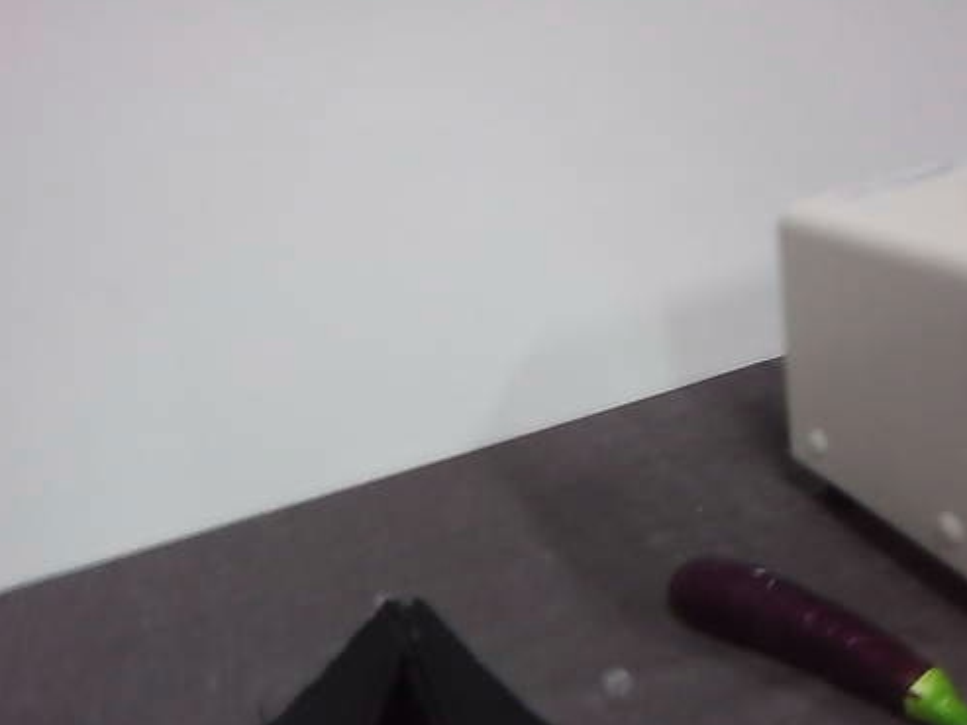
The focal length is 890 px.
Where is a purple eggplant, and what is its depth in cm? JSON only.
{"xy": [809, 637], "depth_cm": 45.3}
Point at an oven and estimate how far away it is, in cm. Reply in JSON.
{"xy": [907, 369], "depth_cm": 46.2}
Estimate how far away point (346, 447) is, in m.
0.785
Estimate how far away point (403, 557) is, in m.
0.667
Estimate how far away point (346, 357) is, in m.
0.755
